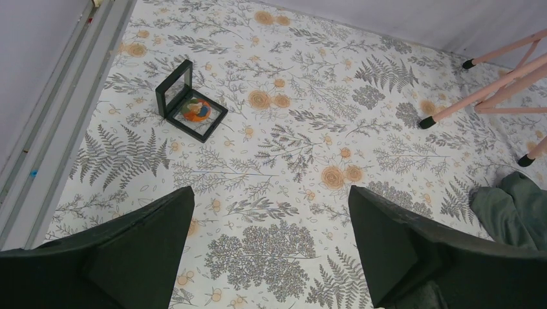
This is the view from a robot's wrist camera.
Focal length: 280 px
which one closer to camera, point <147, 237> or point <467, 93>?
point <147, 237>
I need to know if point <280, 297> is closer than 50 centimeters to the camera.
yes
Q: distance between point <467, 93> and point <516, 126>? Use cm.
13.1 centimeters
How far does the camera sit from point <156, 185>? Use cm.
38.6 centimeters
What's the camera's distance to point <209, 278>? Use cm.
35.4 centimeters
